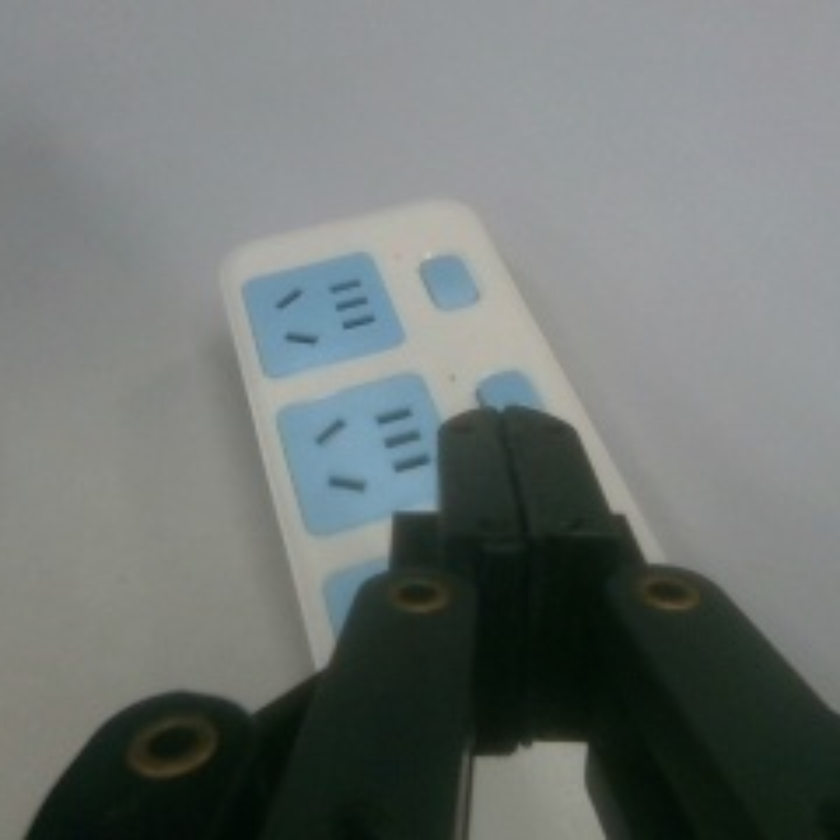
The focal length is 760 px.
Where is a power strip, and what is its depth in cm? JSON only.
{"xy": [390, 341], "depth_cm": 18.1}
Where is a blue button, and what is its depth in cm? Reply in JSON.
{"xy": [446, 271], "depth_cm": 19.5}
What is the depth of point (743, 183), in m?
0.255
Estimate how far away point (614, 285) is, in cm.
23.0
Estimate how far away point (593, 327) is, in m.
0.221
